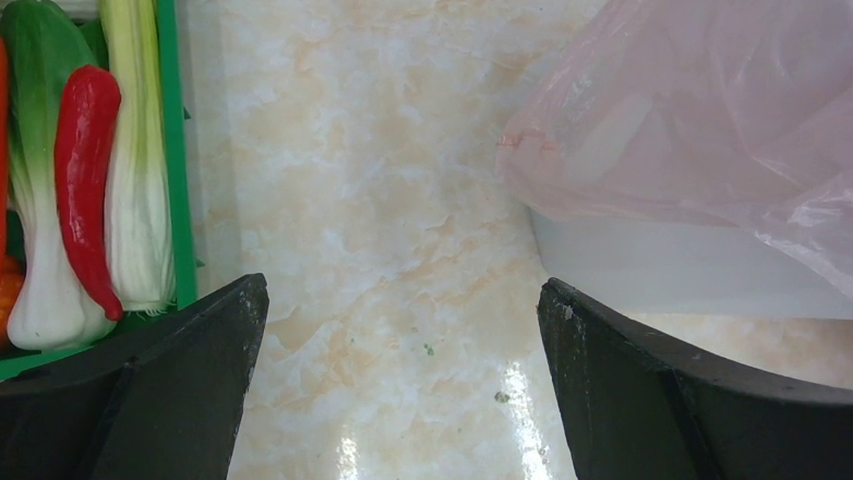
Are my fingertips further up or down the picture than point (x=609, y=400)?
up
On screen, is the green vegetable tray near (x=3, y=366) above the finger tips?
no
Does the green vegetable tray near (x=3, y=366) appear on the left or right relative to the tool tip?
left
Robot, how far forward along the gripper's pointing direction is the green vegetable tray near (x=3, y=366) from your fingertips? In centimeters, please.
3.3
